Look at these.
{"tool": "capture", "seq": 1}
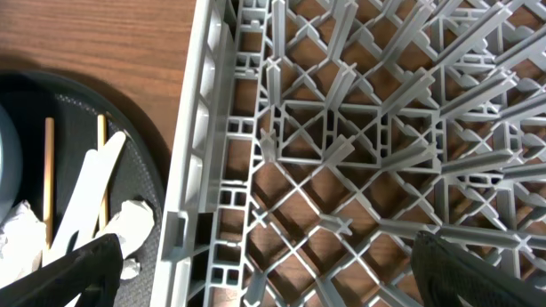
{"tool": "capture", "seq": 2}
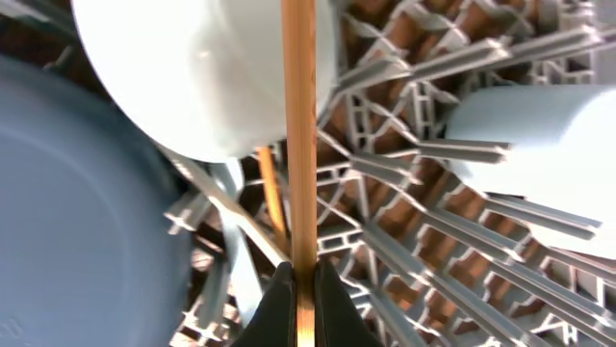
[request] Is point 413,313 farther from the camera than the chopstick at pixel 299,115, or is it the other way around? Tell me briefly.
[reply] Probably point 413,313.
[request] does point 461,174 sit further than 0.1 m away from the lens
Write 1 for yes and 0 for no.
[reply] 1
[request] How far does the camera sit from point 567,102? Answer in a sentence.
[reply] It's 0.157 m away.
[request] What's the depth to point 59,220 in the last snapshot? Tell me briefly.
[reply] Around 0.121 m.
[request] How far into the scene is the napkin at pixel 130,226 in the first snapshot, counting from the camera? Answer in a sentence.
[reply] That's 0.258 m.
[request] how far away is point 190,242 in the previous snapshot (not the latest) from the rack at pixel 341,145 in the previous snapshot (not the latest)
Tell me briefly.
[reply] Straight line: 0.125 m.
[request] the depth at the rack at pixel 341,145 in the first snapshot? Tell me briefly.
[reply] Roughly 0.199 m.
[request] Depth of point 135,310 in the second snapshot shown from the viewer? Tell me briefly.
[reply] About 0.135 m.
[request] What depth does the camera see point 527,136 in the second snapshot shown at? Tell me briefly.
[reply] Somewhere near 0.166 m.
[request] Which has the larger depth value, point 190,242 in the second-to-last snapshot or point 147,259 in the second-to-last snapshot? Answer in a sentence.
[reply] Point 147,259 in the second-to-last snapshot, it's more distant.
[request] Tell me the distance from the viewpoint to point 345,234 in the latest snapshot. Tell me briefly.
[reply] Roughly 0.226 m from the viewpoint.
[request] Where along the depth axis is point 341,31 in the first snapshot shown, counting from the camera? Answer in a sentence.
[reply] I'd estimate 0.238 m.
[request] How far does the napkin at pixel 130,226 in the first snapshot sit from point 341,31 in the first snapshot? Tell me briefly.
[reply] Roughly 0.251 m.
